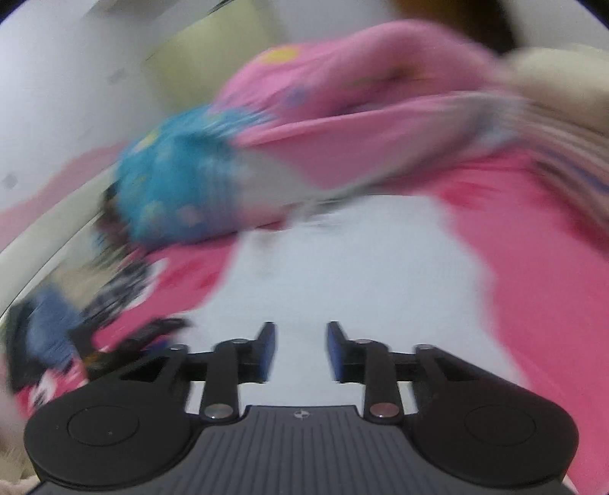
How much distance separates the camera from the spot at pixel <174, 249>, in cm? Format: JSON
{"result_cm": 79}
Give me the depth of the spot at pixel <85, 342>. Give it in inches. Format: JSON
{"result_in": 11}
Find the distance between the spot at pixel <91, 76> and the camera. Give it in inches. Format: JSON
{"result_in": 47}
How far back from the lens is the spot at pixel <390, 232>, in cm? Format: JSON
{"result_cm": 39}
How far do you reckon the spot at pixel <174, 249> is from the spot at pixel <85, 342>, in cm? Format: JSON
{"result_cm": 55}
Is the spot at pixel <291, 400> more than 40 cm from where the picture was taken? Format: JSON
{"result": false}
